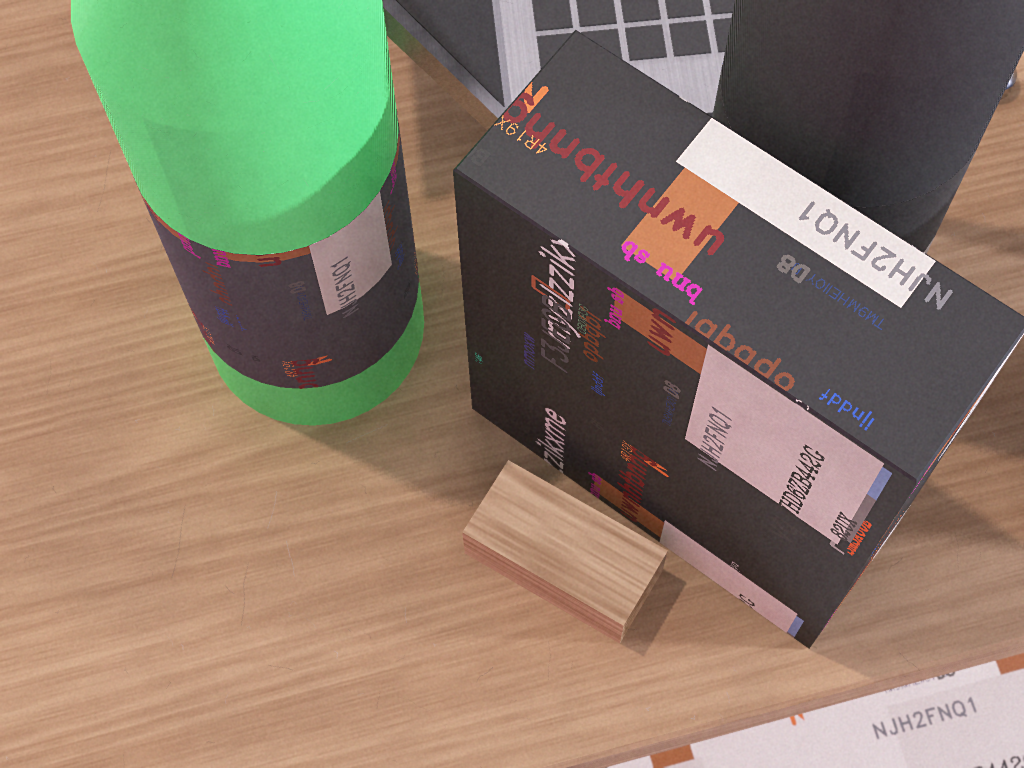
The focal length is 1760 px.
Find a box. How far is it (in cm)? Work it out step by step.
Pixel: (710, 334)
Edges: (453, 175), (922, 486)
Apparent size = sqrt((922 - 453)^2 + (486 - 175)^2) = 563 px
Physical size: about 16.2 cm
Distance from the camera = focal length * physical size / apparent size = 1760 * 16.2 / 563 = 50.6 cm
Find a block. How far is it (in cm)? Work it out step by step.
Pixel: (564, 551)
Edges: (481, 502), (645, 597)
Apparent size = sqrt((645 - 481)^2 + (597 - 502)^2) = 190 px
Physical size: about 7.1 cm
Distance from the camera = focal length * physical size / apparent size = 1760 * 7.1 / 190 = 65.8 cm
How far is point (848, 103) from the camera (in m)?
0.51
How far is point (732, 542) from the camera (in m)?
0.62
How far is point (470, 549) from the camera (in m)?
0.67
